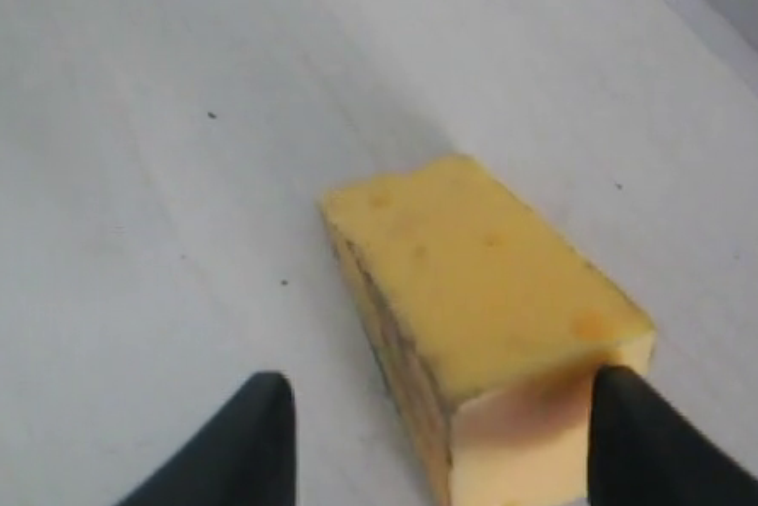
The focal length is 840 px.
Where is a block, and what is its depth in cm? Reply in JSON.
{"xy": [493, 324], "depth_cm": 12.1}
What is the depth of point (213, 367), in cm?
15.5
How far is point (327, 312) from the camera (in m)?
0.161
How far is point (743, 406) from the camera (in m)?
0.166
